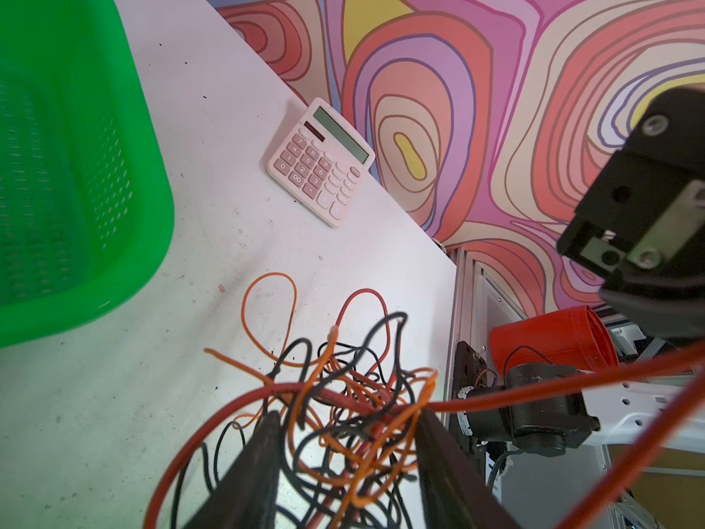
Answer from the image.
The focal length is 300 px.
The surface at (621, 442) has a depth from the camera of 12.1 in.
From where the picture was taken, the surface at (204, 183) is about 12.1 in away.
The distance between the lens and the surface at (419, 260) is 20.0 in.
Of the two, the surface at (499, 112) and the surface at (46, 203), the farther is the surface at (499, 112).
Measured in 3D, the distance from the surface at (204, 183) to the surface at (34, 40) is 5.8 in.
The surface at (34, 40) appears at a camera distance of 8.7 in.
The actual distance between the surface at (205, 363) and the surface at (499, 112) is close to 19.3 in.
